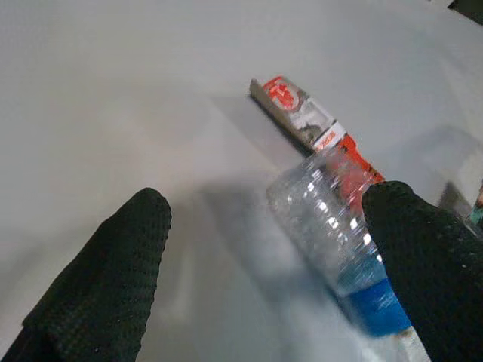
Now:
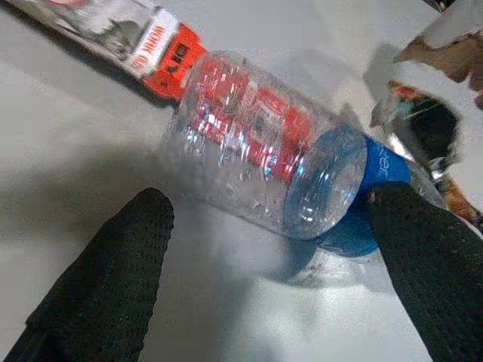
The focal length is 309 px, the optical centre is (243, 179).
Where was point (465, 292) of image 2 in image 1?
on the gripper
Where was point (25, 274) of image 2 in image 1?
[254, 235]
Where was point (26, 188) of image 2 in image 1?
[255, 192]
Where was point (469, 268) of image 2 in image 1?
on the gripper
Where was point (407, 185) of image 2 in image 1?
on the gripper
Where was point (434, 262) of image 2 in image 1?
on the gripper
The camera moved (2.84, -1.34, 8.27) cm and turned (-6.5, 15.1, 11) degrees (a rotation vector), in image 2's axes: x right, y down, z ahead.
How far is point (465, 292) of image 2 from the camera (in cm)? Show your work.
Match in image 1: it moves with the camera, so can't triangulate
Depth by eye ≈ 6.1 cm
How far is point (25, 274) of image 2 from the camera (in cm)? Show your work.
Match in image 1: (254, 235)
Lens distortion: small
Without the rotation = (254, 235) rotated by (6.5, -15.1, -11) degrees = (180, 205)
Shift in x = 180 − 25 = 155 px
Pixels from centre = 180 − 243 = -63 px
Depth = (focal length × move right − pixels from centre × move ahead) / shift = (309 × 2.84 − (-63) × 8.27) / 155 = (877.56 − (-521.01)) / 155 = 1398.57 / 155 = 9.0 cm
